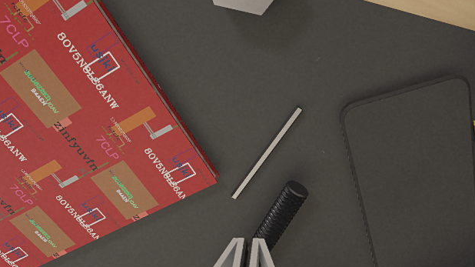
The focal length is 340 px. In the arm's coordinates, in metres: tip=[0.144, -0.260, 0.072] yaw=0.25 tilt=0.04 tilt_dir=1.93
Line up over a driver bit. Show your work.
Driver bit: pixel (267, 151)
Going straight down, the gripper lands at: (265, 131)
Gap right in the picture ≈ 0.001 m
Gap up in the picture ≈ -0.011 m
Picture right, in the arm's axes = (cos(yaw), sin(yaw)) = (cos(0.25), sin(0.25)) = (0.969, 0.247)
Picture up, in the arm's axes = (-sin(yaw), cos(yaw)) = (-0.247, 0.969)
Move = gap right × picture right + gap up × picture up = 0.001 × (0.969, 0.247) + (-0.011) × (-0.247, 0.969) = (0.004, -0.010) m
Goal = tip + move = (0.144, -0.260) + (0.004, -0.010) = (0.148, -0.270) m
Length of the move = √(0.004² + (-0.010)²) = 0.011 m
Lined up to begin with (within 0.02 m)? 0.011 < 0.02, so yes
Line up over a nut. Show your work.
Nut: pixel (245, 1)
Going straight down, the gripper lands at: (265, 131)
Gap right in the picture ≈ -0.009 m
Gap up in the picture ≈ 0.071 m
Picture right, in the arm's axes = (cos(yaw), sin(yaw)) = (cos(0.25), sin(0.25)) = (0.969, 0.247)
Picture up, in the arm's axes = (-sin(yaw), cos(yaw)) = (-0.247, 0.969)
Move = gap right × picture right + gap up × picture up = -0.009 × (0.969, 0.247) + 0.071 × (-0.247, 0.969) = (-0.026, 0.067) m
Goal = tip + move = (0.144, -0.260) + (-0.026, 0.067) = (0.118, -0.193) m
Length of the move = √((-0.026)² + 0.067²) = 0.072 m
Lined up to begin with (within 0.02 m)? 0.072 ≥ 0.02, so no
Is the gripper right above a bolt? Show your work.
Bolt: pixel (277, 218)
Going straight down, the gripper lands at: (265, 131)
Gap right in the picture ≈ 0.009 m
Gap up in the picture ≈ -0.051 m
Picture right, in the arm's axes = (cos(yaw), sin(yaw)) = (cos(0.25), sin(0.25)) = (0.969, 0.247)
Picture up, in the arm's axes = (-sin(yaw), cos(yaw)) = (-0.247, 0.969)
Move = gap right × picture right + gap up × picture up = 0.009 × (0.969, 0.247) + (-0.051) × (-0.247, 0.969) = (0.021, -0.047) m
Goal = tip + move = (0.144, -0.260) + (0.021, -0.047) = (0.165, -0.307) m
Length of the move = √(0.021² + (-0.047)²) = 0.051 m
Lined up (within 0.02 m)? 0.051 ≥ 0.02, so no
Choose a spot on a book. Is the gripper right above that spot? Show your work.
Book: pixel (78, 124)
Going straight down, the gripper lands at: (265, 131)
Gap right in the picture ≈ -0.108 m
Gap up in the picture ≈ 0.005 m
Picture right, in the arm's axes = (cos(yaw), sin(yaw)) = (cos(0.25), sin(0.25)) = (0.969, 0.247)
Picture up, in the arm's axes = (-sin(yaw), cos(yaw)) = (-0.247, 0.969)
Move = gap right × picture right + gap up × picture up = -0.108 × (0.969, 0.247) + 0.005 × (-0.247, 0.969) = (-0.106, -0.022) m
Goal = tip + move = (0.144, -0.260) + (-0.106, -0.022) = (0.038, -0.282) m
Length of the move = √((-0.106)² + (-0.022)²) = 0.108 m
Lined up (within 0.02 m)? 0.108 ≥ 0.02, so no
